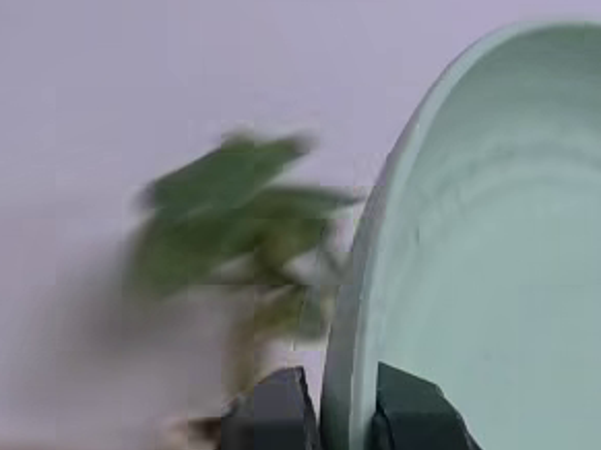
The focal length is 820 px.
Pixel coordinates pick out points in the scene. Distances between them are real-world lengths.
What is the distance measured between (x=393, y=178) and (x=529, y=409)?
2.29 inches

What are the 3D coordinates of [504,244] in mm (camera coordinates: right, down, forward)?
(37, 4, 153)

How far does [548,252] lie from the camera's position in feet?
0.524

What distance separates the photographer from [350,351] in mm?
85

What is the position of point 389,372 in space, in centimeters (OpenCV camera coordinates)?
(0.9, 1.6, 8.6)

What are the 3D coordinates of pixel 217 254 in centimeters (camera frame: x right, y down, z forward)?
(-5.3, 2.0, 52.5)

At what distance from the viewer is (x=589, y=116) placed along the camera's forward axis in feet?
0.571

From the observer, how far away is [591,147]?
6.90 inches

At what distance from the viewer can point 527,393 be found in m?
0.141

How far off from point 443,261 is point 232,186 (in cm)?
37.9

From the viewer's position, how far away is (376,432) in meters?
0.077

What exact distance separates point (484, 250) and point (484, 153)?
0.060 ft

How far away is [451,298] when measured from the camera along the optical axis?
0.139m

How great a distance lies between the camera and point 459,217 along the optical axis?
0.147 metres

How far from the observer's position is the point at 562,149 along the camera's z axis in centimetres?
17.0
